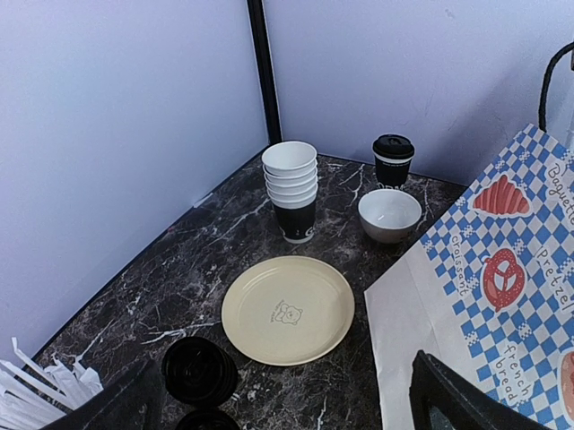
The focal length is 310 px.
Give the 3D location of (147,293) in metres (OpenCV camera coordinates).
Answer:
(-0.244, 0.143, 0.523)

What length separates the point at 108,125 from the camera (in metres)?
0.50

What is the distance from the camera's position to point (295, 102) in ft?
2.84

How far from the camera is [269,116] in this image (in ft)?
3.02

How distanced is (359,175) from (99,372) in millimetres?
693

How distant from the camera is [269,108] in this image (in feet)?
2.96

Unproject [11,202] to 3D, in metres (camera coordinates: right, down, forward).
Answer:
(-0.436, -0.022, 0.367)

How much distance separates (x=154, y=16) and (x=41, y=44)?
0.800 feet

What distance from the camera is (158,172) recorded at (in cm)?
62.8

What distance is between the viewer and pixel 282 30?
0.74 m

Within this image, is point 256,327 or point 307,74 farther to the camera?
point 307,74

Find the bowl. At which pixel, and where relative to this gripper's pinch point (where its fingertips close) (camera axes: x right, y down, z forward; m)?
(388, 215), offset (0.210, -0.056, 0.481)

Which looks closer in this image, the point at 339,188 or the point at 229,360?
the point at 229,360

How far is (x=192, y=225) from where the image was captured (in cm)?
66.7

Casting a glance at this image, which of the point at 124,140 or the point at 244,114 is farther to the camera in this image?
the point at 244,114

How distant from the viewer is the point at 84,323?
1.555 ft

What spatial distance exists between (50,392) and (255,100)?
2.739 feet

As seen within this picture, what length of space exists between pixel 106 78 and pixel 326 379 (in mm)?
611
